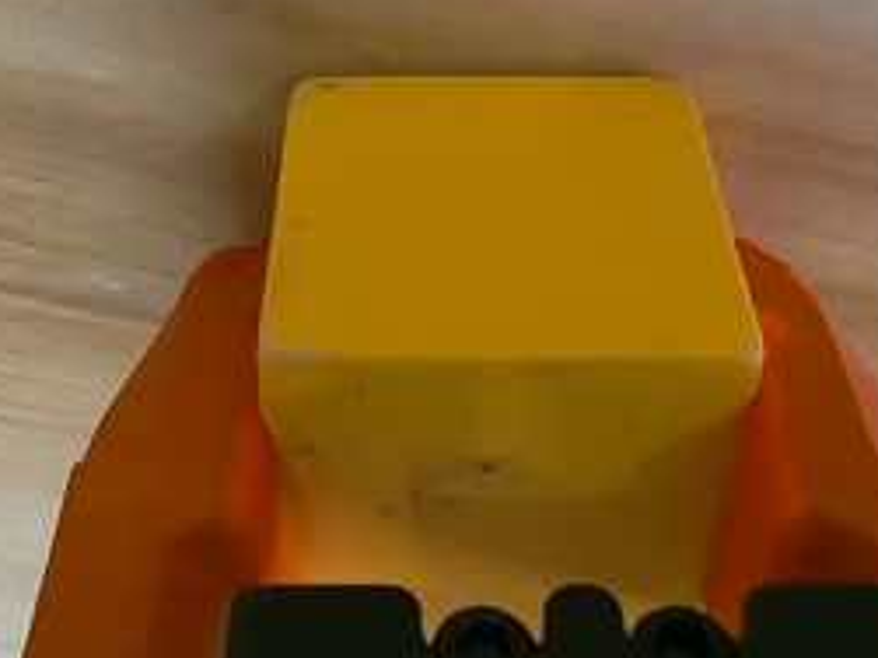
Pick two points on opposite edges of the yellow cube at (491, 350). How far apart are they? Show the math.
Real size ≈ 4.1 cm
Endpoints: (260, 350), (760, 350)
Size in the image = 760 - 260 = 500 px
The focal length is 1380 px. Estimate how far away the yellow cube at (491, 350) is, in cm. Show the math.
Depth = focal length × real size / size in the image = 1380 × 4.1 / 500 = 11.3 cm
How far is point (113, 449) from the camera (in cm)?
11.2
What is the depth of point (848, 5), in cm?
13.2
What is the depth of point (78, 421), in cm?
16.5
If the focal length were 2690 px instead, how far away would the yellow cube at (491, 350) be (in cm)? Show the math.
Depth = focal length × real size / size in the image = 2690 × 4.1 / 500 = 22.1 cm
